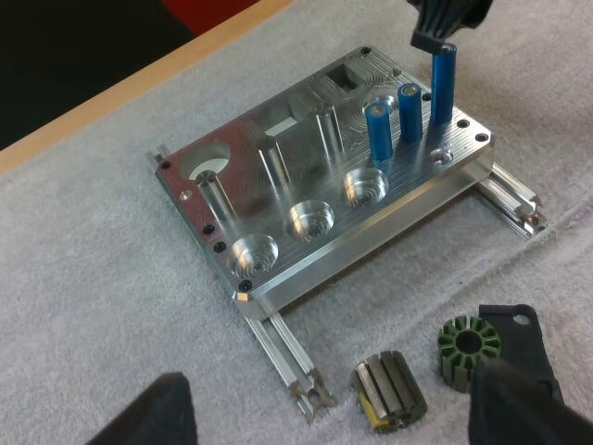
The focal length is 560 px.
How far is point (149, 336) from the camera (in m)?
0.459
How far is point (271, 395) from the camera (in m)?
0.408
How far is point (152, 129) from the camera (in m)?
0.617
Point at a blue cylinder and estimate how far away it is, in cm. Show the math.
Position in the image: (446, 97)
Edges: (431, 83), (454, 84)
Size in the image = sqrt((454 - 431)**2 + (84 - 83)**2) = 23 px
Actual size ~ 1.7 cm
Distance from the camera = focal length * actual size / size in the image = 560 * 1.7 / 23 = 41.4 cm
